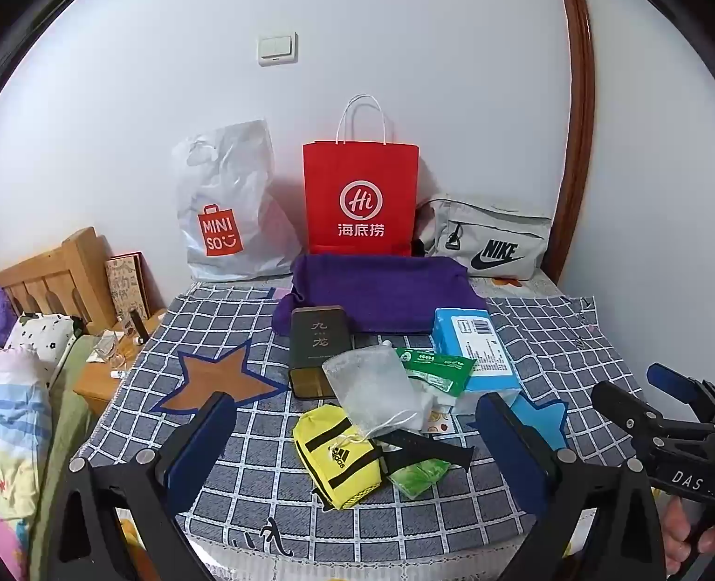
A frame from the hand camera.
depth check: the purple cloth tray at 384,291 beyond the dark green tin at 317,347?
Yes.
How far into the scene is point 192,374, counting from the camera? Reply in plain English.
Point 192,374 has a depth from the camera of 358mm.
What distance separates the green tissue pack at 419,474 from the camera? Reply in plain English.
The scene depth at the green tissue pack at 419,474 is 242mm.
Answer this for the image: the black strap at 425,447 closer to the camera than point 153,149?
Yes.
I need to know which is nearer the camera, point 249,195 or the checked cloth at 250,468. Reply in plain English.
Out of point 249,195 and the checked cloth at 250,468, closest to the camera is the checked cloth at 250,468.
